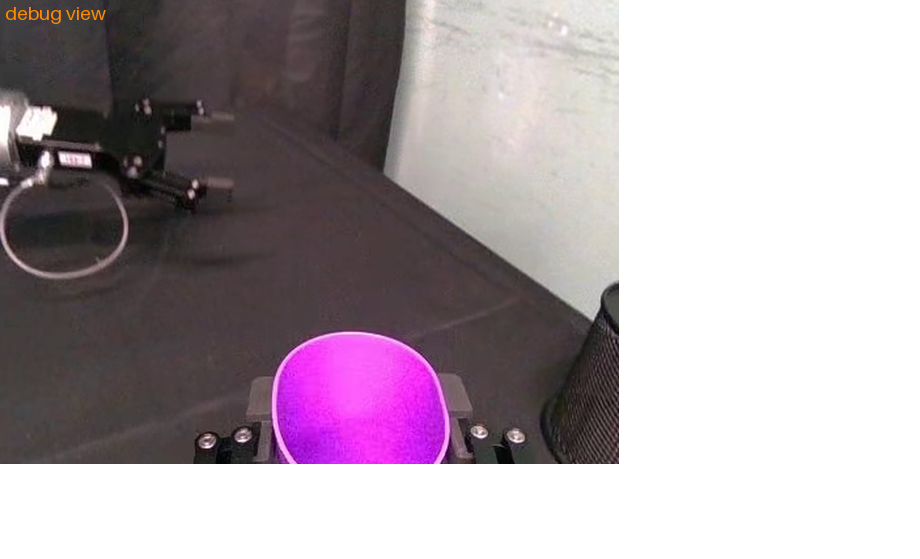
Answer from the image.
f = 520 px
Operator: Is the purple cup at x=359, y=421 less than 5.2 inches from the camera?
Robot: No
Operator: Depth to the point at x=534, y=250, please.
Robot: 31.6 inches
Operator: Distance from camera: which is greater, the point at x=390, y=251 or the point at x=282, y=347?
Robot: The point at x=390, y=251
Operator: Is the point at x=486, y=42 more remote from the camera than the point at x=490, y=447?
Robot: Yes
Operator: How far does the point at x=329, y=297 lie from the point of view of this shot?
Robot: 16.7 inches
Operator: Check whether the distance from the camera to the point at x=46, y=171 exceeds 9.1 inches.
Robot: Yes
